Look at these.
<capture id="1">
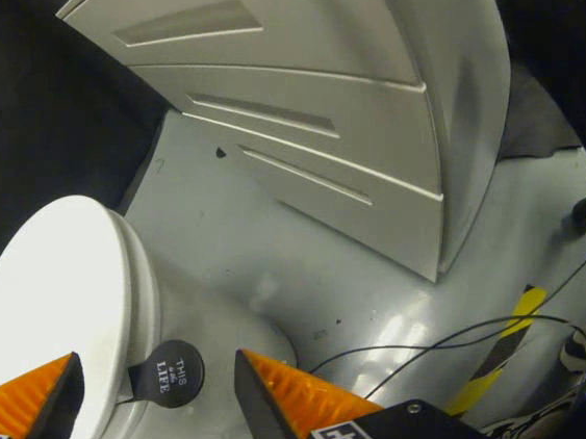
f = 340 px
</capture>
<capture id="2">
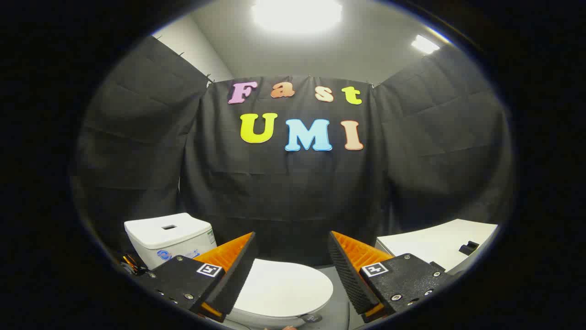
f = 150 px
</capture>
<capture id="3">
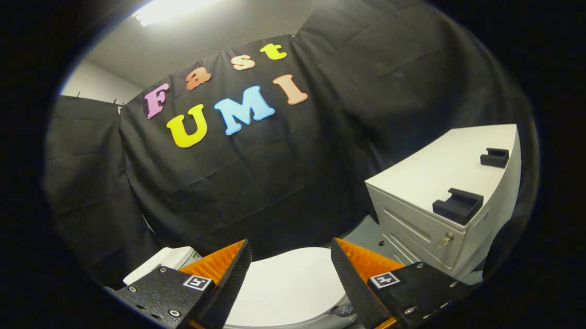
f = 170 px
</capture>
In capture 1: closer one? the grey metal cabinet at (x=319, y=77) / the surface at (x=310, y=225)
The grey metal cabinet at (x=319, y=77)
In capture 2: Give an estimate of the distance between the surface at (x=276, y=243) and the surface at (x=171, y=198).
About 0.875 meters
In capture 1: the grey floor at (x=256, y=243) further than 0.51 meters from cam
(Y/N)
Y
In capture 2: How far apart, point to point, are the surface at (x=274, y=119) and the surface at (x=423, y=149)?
About 1.214 meters
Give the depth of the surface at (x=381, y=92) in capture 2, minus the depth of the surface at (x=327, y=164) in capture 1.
0.907 meters
